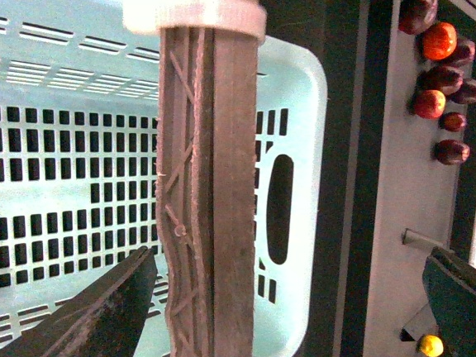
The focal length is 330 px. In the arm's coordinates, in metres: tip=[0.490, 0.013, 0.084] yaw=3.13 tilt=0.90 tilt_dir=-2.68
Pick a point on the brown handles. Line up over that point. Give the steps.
Brown handles: at (209, 200)
Where the gripper would land: (16, 168)
Offset right in the picture ≈ -0.019 m (measured in the arm's xy plane; from this camera angle, the point appears right of the landing spot)
Offset up in the picture ≈ 0.018 m (measured in the arm's xy plane; from this camera angle, the point appears below the landing spot)
Picture right, in the arm's axes = (cos(yaw), sin(yaw)) = (cos(3.13), sin(3.13)) = (-1.000, 0.012)
Picture up, in the arm's axes = (-sin(yaw), cos(yaw)) = (-0.012, -1.000)
Move = offset right · picture right + offset up · picture up = -0.019 · (-1.000, 0.012) + 0.018 · (-0.012, -1.000) = (0.019, -0.018) m
Target = tip + move = (0.490, 0.013) + (0.019, -0.018) = (0.509, -0.005) m
Distance to move = √(0.019² + (-0.018)²) = 0.026 m
Lined up to begin with (within 0.02 m)? 0.026 ≥ 0.02, so no
